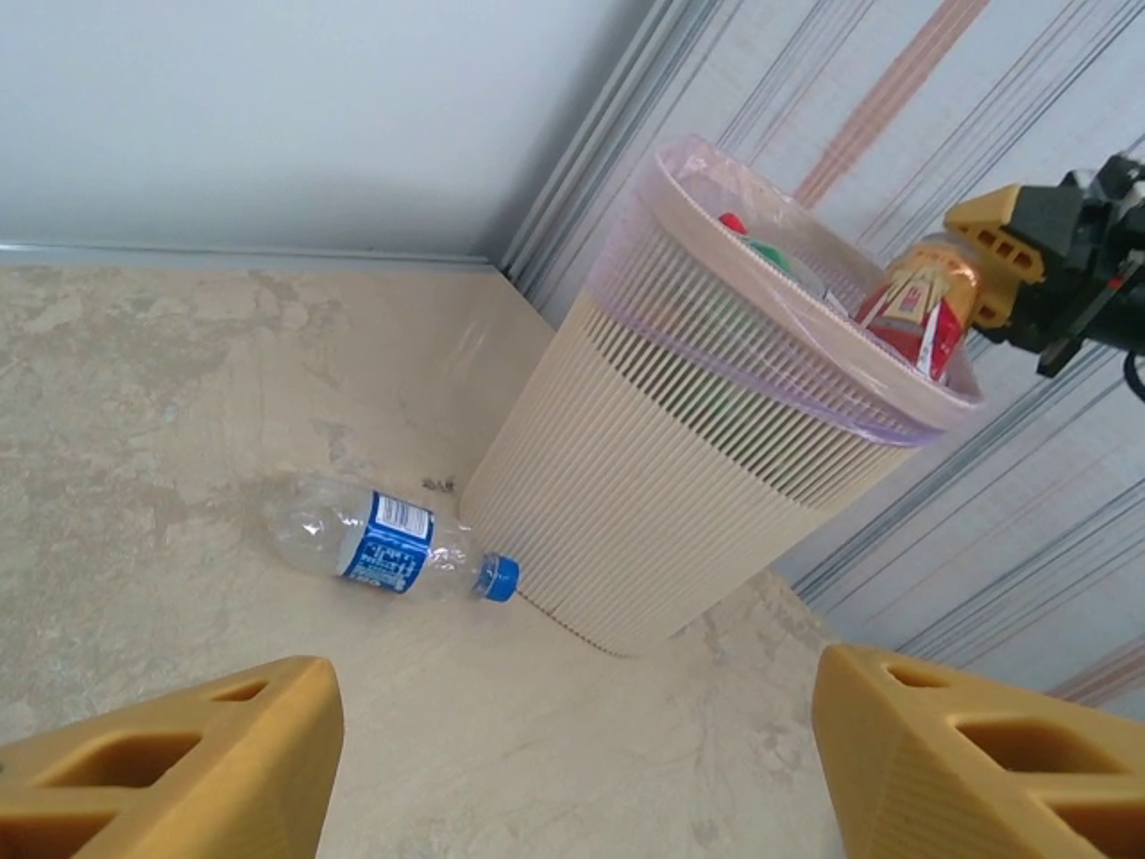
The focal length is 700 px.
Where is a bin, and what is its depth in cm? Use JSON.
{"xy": [662, 484], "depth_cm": 42.9}
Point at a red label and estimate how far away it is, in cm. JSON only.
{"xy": [922, 308], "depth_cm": 38.9}
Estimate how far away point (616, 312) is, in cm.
39.9
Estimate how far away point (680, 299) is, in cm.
37.1
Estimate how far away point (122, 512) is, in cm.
39.9
